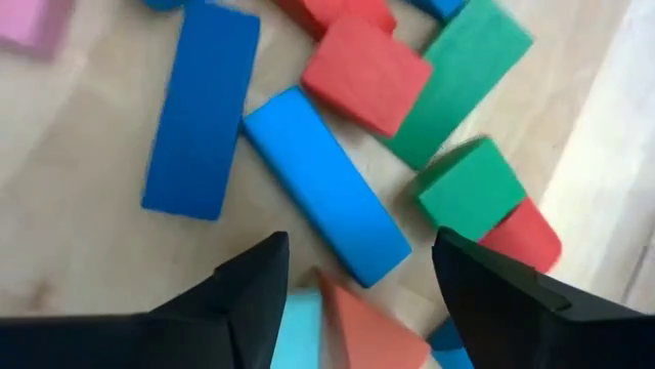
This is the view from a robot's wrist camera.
Operator: Sorting by position in the frame with the lowest in the image listed first, which of the long green block located at [469, 190] or the long blue block located at [448, 352] comes first?
Robot: the long blue block
Operator: Would the long blue block located at [448, 352] have to move leftward in the picture to reach its centre?
Robot: yes
Operator: To set a cup at the far right of the pair in the image, next to which object should it go, the thin blue block located at [297, 354] or the long blue block located at [448, 352]?
Robot: the long blue block
Operator: Would moving the long green block located at [469, 190] a bit to the left, as the camera sees it, bring it sideways closer to the thin blue block located at [297, 354]?
Robot: yes
Operator: If the gripper ignored the item closer to the image's bottom edge, which of the long green block located at [469, 190] or the thin blue block located at [297, 354] would it pick?
Robot: the long green block
Operator: Would the long green block located at [469, 190] be cut away before the middle if you cropped the photo bit by bit from its right side?
Robot: yes
